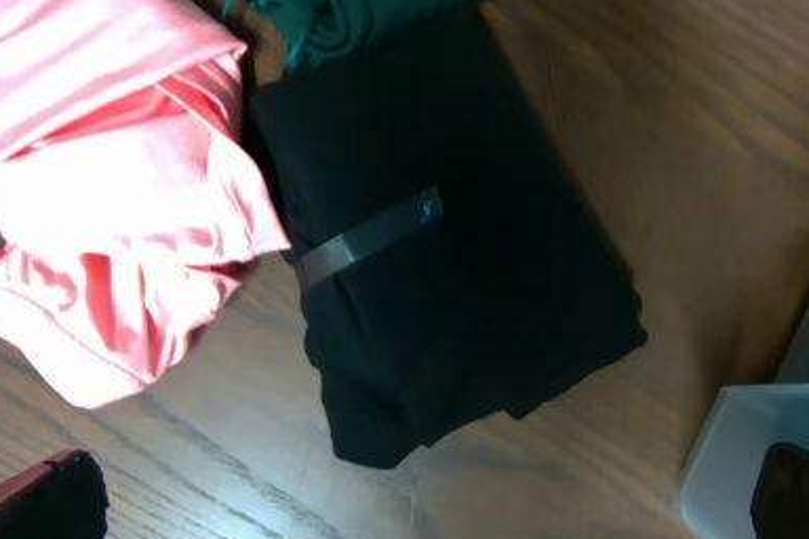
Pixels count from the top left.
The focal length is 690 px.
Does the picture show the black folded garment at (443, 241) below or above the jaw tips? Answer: Above
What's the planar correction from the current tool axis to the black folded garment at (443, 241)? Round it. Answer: 1 centimetre to the right, 5 centimetres down
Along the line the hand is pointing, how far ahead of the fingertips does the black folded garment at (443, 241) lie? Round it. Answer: About 18 centimetres
